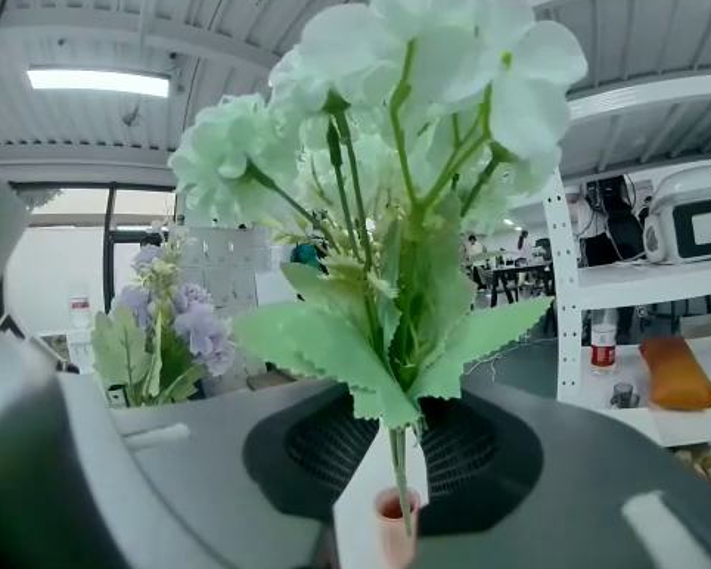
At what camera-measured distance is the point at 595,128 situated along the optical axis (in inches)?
11.16

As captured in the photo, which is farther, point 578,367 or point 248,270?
point 248,270

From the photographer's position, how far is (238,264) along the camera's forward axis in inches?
104.02

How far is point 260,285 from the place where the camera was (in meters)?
2.847

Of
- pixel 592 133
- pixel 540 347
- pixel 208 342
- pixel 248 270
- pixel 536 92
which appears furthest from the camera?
pixel 248 270

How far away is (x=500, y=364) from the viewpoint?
57.59 inches

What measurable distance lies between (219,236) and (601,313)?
3.225 meters

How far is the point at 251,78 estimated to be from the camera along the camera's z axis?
1485mm

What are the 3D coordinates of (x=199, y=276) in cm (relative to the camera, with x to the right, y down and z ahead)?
(-172.8, -5.9, 233.4)

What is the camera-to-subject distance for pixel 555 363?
3.989ft

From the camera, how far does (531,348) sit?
1.544 m

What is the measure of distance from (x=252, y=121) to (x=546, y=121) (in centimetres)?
10.0

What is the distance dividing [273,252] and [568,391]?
3.165 m

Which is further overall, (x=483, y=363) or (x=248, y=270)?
(x=248, y=270)

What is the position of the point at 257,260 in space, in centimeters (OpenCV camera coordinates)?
(-126.0, -29.3, 283.7)

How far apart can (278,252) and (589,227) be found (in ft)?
10.897

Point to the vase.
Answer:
[393, 528]

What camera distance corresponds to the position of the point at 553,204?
1.110 ft
